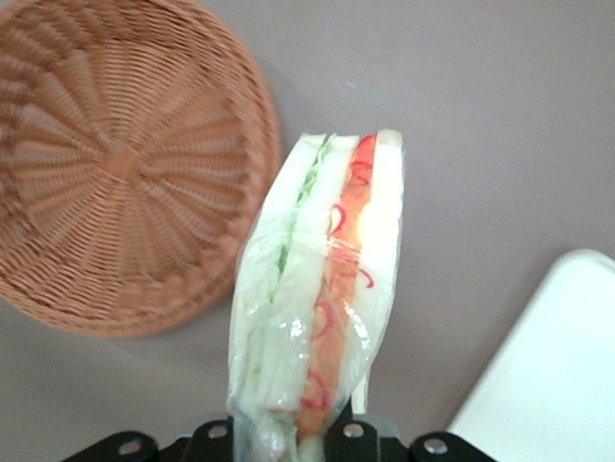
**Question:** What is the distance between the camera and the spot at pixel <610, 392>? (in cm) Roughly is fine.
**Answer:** 43 centimetres.

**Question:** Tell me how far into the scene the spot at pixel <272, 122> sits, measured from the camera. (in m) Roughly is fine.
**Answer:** 0.39 metres.

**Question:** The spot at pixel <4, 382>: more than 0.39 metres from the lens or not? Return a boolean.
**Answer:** True

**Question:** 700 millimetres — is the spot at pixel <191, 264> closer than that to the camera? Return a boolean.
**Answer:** True

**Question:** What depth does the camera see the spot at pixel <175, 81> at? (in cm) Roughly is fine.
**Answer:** 44 centimetres.

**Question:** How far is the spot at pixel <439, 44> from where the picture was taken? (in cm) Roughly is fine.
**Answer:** 42 centimetres.

